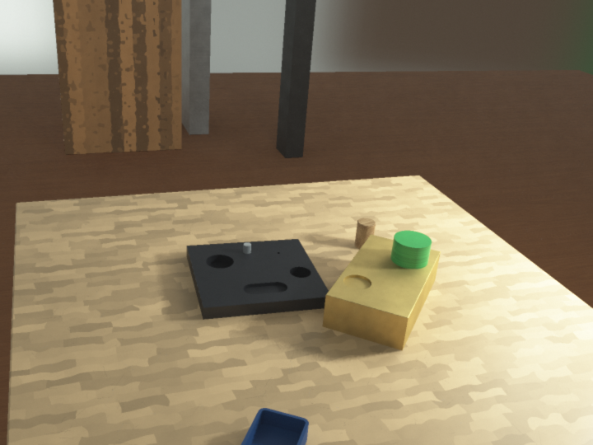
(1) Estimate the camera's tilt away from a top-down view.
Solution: Approx. 64°.
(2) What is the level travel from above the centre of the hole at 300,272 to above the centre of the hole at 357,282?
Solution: Approx. 3.9 inches.
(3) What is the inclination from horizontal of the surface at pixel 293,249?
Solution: Approx. 0°.
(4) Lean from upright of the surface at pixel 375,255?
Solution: Approx. 90°.
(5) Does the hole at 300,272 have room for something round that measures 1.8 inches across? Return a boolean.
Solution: False
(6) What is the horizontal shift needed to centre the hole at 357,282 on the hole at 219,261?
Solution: Approx. 8.1 inches.
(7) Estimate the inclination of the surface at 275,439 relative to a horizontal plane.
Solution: Approx. 0°.
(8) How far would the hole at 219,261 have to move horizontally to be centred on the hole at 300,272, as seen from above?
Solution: Approx. 4.6 inches.
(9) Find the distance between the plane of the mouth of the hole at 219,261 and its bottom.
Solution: Approx. 0.5 inches.
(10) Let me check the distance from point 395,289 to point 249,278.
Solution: Approx. 7.9 inches.
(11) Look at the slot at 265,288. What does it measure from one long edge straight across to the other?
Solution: Approx. 1.0 inches.
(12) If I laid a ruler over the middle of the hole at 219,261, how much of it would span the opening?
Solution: Approx. 1.6 inches.
